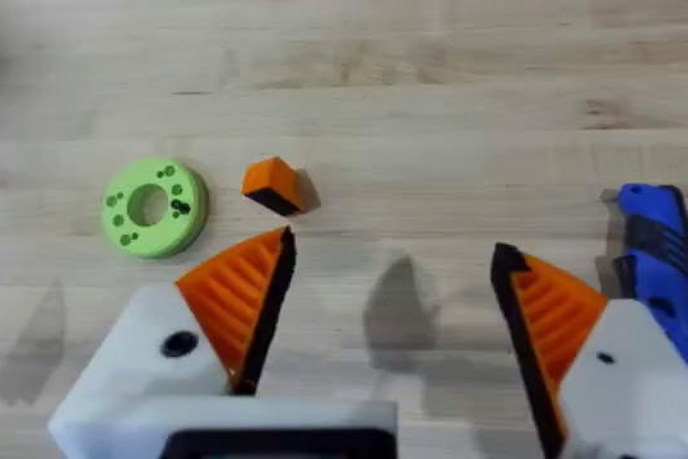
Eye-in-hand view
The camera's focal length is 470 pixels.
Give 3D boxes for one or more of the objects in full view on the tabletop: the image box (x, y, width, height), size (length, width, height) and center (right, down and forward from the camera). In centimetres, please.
orange block: [241, 157, 64, 60]; [3.5, 2.2, 8.7]; [-5.2, -3.2, 36.8] cm
green round disc: [102, 158, 106, 100]; [9.3, 8.3, 2.5]; [-16.4, -1.7, 42.3] cm

